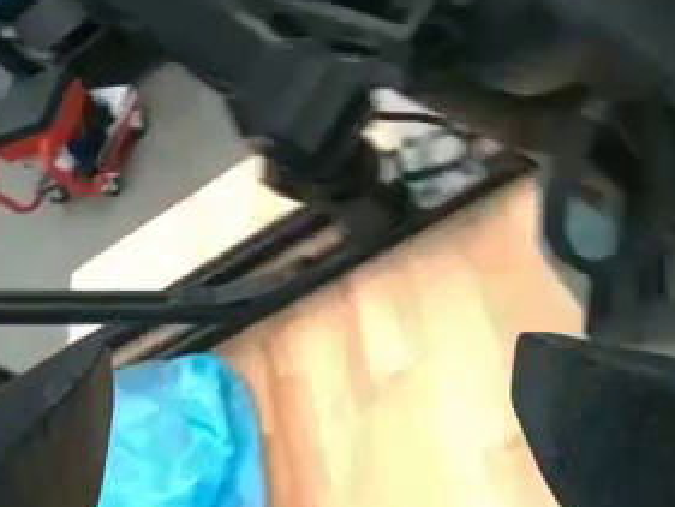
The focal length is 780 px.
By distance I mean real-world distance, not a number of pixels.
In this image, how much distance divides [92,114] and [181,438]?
1921mm

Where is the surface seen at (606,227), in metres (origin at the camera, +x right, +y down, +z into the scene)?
(0.110, -0.011, 0.338)

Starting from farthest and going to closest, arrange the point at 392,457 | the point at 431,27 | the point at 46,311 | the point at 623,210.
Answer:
the point at 46,311 > the point at 392,457 > the point at 623,210 > the point at 431,27

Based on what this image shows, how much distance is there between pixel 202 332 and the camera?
64.2 cm

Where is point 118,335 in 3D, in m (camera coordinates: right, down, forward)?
(-0.201, 0.075, 0.692)

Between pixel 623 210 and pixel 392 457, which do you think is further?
pixel 392 457

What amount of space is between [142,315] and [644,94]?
435 millimetres

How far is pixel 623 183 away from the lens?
32.9 cm

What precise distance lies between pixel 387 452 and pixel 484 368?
82 mm

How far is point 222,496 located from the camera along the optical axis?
0.538m

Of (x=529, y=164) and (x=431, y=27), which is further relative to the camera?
(x=529, y=164)

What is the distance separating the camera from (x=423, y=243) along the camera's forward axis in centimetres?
57.9

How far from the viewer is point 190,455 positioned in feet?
1.784

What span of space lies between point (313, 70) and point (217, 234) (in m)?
0.272

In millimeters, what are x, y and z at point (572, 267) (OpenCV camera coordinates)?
(99, 6, 349)

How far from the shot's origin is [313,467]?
1.762 ft

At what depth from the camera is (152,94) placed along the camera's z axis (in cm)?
243.3

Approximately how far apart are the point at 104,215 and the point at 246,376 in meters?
1.776

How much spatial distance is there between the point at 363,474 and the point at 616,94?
32.4 centimetres

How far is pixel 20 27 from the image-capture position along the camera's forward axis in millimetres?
2438

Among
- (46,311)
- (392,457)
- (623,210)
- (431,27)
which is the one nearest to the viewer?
(431,27)

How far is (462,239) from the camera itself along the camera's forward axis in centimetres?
56.3

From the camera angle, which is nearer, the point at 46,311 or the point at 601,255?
the point at 601,255
